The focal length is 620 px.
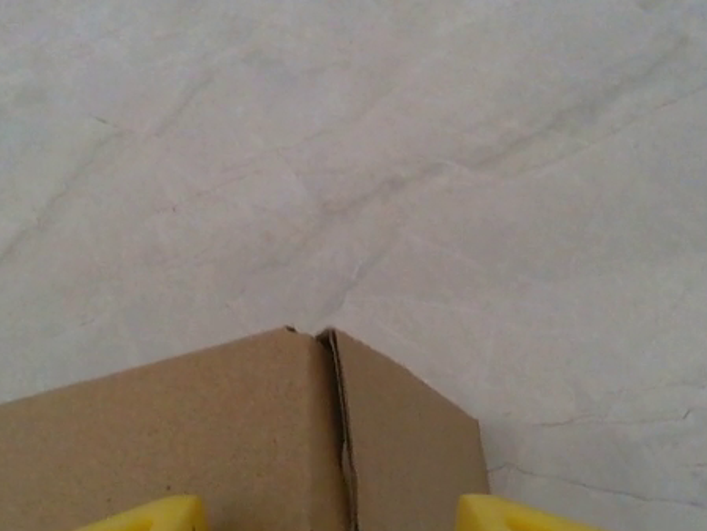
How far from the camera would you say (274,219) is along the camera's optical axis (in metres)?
0.282

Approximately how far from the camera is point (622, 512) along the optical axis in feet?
0.663

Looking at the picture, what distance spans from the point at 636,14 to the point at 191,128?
0.206 meters

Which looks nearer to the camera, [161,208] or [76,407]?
[76,407]

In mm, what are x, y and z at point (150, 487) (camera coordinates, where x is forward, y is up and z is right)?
(103, -38, -35)

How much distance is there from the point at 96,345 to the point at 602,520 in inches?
9.12

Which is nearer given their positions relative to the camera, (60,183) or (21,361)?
(21,361)

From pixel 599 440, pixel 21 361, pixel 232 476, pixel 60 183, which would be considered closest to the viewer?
pixel 232 476

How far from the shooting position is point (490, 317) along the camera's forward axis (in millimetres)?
236

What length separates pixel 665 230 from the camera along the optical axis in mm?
225

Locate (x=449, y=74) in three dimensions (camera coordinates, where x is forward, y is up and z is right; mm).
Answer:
(273, 82, 41)

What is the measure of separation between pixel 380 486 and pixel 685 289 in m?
0.152

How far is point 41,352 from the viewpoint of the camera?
30.6 cm

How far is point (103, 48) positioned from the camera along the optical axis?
357 millimetres

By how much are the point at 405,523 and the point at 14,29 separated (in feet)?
1.342

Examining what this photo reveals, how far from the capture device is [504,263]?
0.240 meters

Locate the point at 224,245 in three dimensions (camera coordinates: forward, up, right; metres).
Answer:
(0.287, 0.009, -0.060)

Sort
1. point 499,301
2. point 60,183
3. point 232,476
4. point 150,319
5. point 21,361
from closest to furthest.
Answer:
1. point 232,476
2. point 499,301
3. point 150,319
4. point 21,361
5. point 60,183

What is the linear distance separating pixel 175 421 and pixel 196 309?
0.180 meters

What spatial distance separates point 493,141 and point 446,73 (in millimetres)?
40

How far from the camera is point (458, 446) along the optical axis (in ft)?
0.612

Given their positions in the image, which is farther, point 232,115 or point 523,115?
point 232,115

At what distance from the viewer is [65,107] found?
13.95 inches
